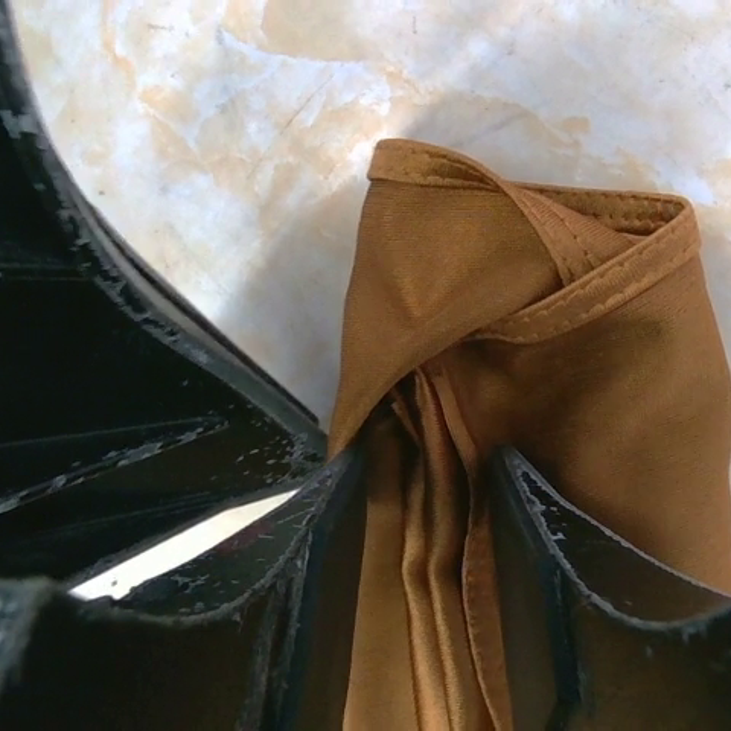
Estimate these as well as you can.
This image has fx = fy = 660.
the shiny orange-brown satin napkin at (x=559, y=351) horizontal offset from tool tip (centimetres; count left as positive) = -2.7
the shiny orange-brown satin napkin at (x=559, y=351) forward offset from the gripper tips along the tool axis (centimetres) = 0.9
